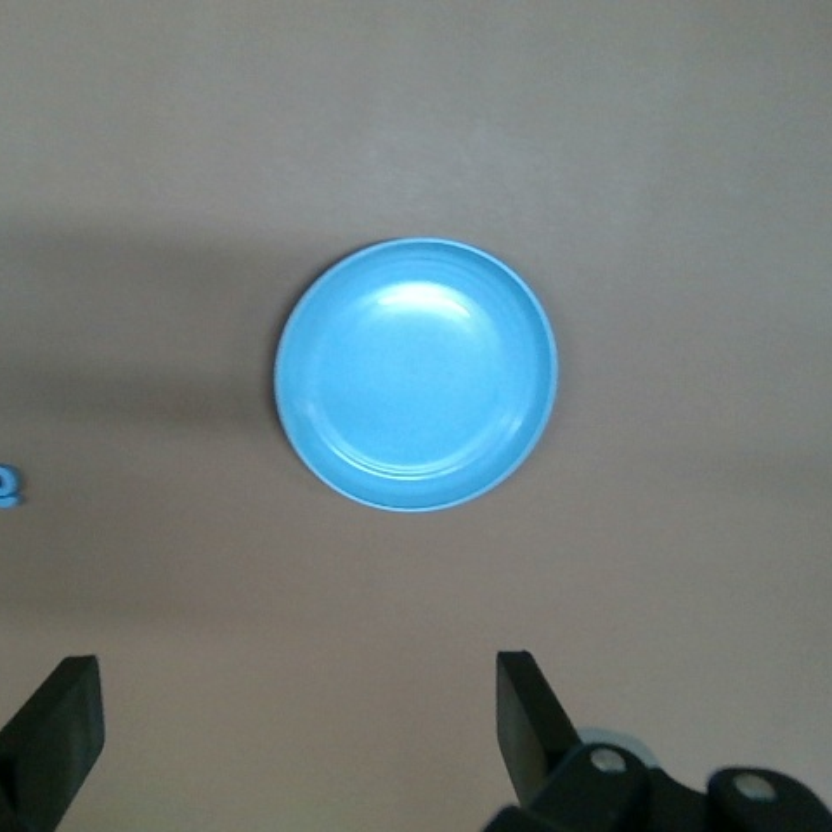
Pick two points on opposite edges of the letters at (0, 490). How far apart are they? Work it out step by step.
Actual size ≈ 3.5 cm
Edges: (0, 463), (0, 508)
Apparent size = 508 - 463 = 45 px
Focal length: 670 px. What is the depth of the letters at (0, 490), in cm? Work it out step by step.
Depth = focal length · actual size / apparent size = 670 · 3.5 / 45 = 52.1 cm
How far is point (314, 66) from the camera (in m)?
0.434
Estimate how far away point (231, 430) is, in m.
0.500
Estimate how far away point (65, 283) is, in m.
0.464
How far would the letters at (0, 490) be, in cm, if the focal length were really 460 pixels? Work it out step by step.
Depth = focal length · actual size / apparent size = 460 · 3.5 / 45 = 35.8 cm
